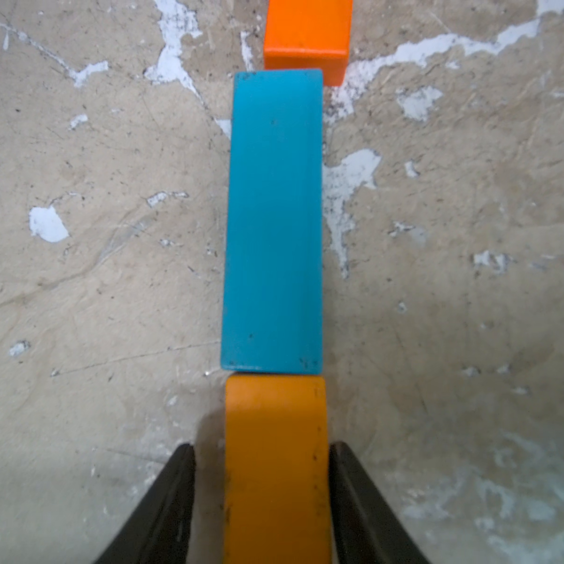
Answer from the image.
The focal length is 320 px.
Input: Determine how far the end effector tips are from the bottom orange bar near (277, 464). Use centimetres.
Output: Roughly 1 cm.
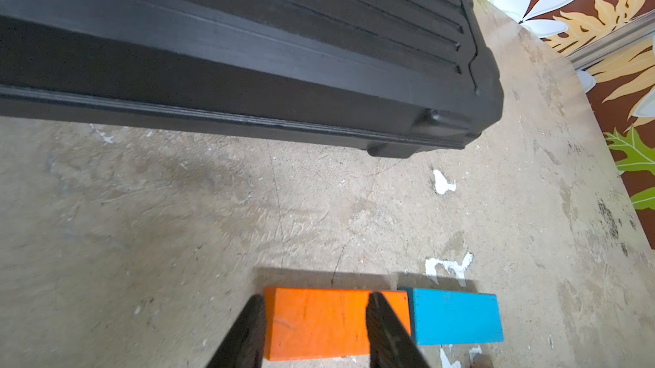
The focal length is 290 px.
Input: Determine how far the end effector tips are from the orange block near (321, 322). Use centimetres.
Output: Roughly 6 cm.
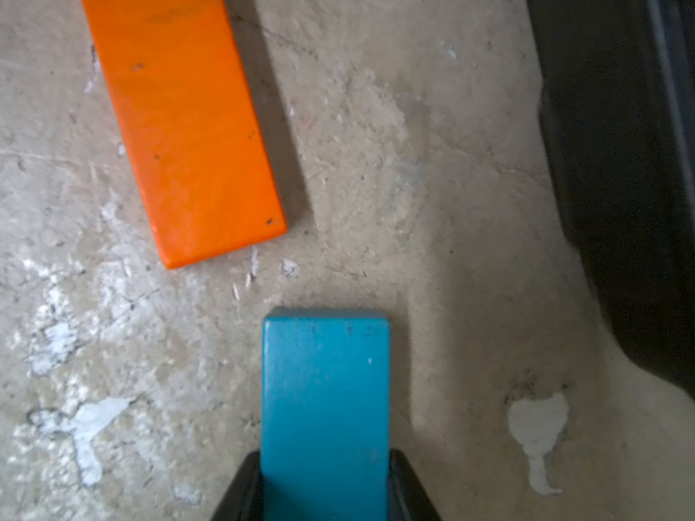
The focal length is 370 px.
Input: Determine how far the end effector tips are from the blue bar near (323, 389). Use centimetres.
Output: Roughly 3 cm.
